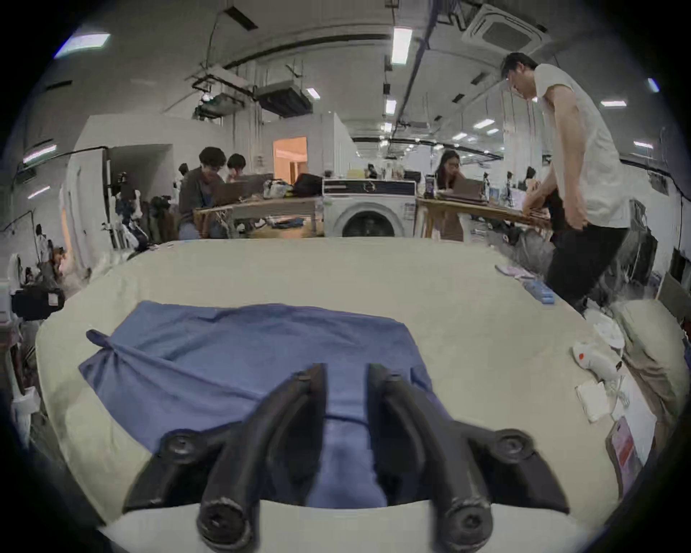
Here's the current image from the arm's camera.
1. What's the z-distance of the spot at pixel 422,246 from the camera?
835 millimeters.
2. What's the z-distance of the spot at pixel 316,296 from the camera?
461 millimeters.
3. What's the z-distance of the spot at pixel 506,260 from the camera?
689 millimeters.
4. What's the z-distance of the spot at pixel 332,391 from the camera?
227 millimeters.
